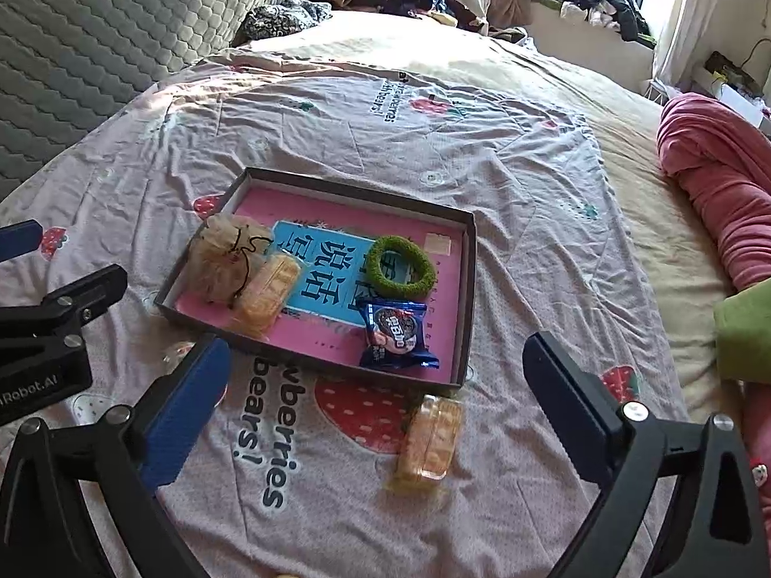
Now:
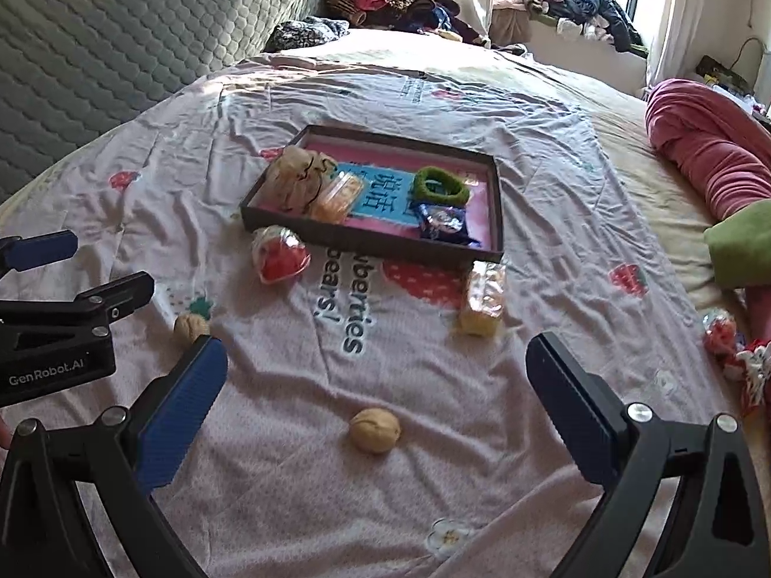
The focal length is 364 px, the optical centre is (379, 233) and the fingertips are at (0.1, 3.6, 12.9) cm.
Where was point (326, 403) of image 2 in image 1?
[244, 560]
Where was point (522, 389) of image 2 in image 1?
[451, 567]
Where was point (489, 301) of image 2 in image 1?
[433, 459]
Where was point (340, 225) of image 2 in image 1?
[265, 342]
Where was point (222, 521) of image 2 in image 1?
out of view
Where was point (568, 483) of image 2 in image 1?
out of view
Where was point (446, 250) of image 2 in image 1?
[391, 378]
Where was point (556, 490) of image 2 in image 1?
out of view
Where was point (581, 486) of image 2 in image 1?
out of view
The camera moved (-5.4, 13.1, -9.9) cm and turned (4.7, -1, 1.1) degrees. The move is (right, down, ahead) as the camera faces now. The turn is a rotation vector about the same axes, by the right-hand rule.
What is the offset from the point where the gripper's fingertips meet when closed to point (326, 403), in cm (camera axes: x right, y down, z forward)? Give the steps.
Same point in image 1: (244, 560)
Lens distortion: too large to triangulate
Depth by eye ≈ 25.4 cm
Right of the camera ≈ -4.0 cm
Down from the camera ≈ 13.0 cm
From the fingertips = (right, down, depth) - fingertips = (-4.0, 13.0, 25.4) - (0.1, 3.6, 12.9) = (-4.1, 9.4, 12.5) cm
Between the fingers? no
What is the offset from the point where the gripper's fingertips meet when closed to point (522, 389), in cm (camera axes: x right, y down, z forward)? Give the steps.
Same point in image 1: (451, 567)
Lens distortion: too large to triangulate
Depth by eye ≈ 25.8 cm
Right of the camera ≈ 11.6 cm
Down from the camera ≈ 12.7 cm
From the fingertips = (right, down, depth) - fingertips = (11.6, 12.7, 25.8) - (0.1, 3.6, 12.9) = (11.5, 9.1, 12.9) cm
Between the fingers? no
